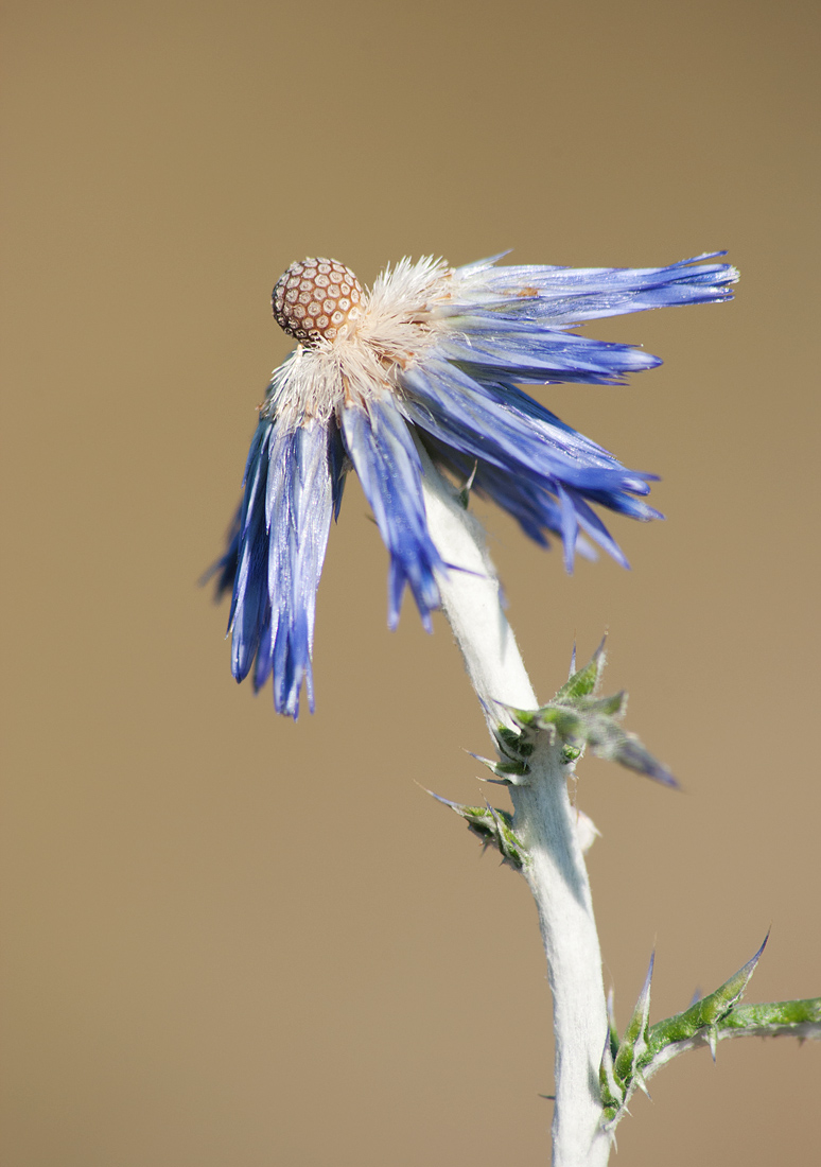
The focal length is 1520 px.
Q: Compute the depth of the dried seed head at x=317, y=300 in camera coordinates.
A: 0.086 meters
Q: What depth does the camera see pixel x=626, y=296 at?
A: 0.084 meters
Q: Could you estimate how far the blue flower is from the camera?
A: 0.081 meters
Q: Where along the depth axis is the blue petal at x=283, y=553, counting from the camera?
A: 0.081 meters
